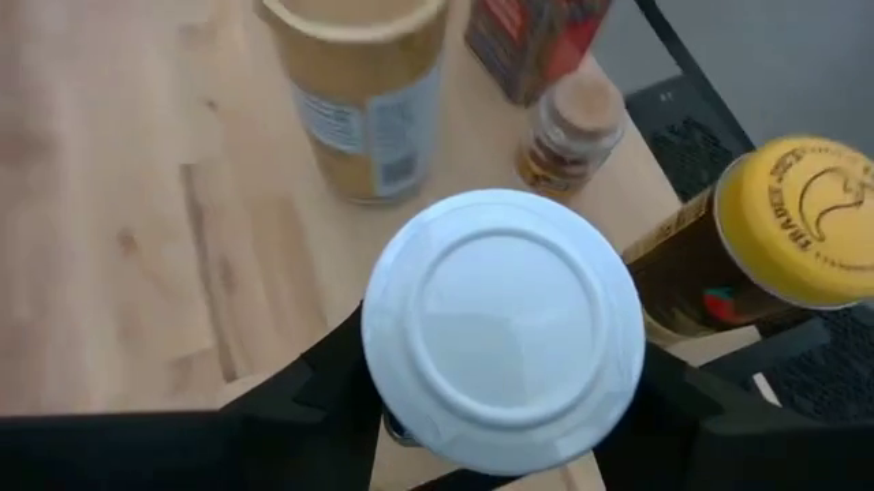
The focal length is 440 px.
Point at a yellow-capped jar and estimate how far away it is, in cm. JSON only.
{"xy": [759, 253], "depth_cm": 11.9}
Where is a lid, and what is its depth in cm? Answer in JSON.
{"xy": [501, 321], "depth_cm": 6.6}
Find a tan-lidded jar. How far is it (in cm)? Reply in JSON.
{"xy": [359, 47], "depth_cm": 12.6}
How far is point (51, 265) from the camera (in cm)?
35.0
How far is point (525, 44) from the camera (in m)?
0.219
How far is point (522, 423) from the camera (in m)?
0.062
